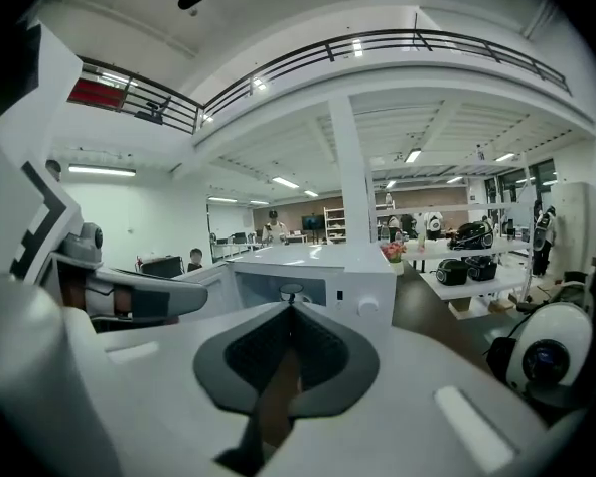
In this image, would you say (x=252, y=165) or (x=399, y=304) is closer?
(x=399, y=304)

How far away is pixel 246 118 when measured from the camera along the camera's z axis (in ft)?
4.99

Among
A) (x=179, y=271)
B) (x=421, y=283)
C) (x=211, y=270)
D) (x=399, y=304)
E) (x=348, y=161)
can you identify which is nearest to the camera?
(x=211, y=270)

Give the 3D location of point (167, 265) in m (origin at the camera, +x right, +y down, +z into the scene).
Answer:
(-2.470, 0.532, 2.333)

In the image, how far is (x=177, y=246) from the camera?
2.91m

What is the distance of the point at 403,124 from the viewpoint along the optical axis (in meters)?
1.73

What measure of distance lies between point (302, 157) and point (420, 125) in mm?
2289

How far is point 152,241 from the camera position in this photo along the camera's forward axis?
92.94 inches

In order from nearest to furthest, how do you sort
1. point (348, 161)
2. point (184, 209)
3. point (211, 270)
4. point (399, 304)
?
point (211, 270), point (399, 304), point (348, 161), point (184, 209)

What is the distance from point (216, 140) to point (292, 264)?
2.33 metres

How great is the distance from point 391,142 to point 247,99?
2.57m

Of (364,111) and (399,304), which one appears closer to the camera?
(399,304)

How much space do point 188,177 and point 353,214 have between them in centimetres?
386.5

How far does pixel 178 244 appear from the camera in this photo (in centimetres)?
292.6

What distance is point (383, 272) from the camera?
242mm

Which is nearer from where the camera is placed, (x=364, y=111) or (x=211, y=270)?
(x=211, y=270)

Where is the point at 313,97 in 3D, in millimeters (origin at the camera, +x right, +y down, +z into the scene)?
(167, -1422, 1181)

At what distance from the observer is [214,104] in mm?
1957

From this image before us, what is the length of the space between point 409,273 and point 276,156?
302.3 centimetres

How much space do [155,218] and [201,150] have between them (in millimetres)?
1804

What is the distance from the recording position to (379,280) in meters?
0.24

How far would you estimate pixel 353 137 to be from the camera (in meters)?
1.14

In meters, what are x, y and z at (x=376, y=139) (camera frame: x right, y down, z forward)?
(1.419, -1.771, 2.264)
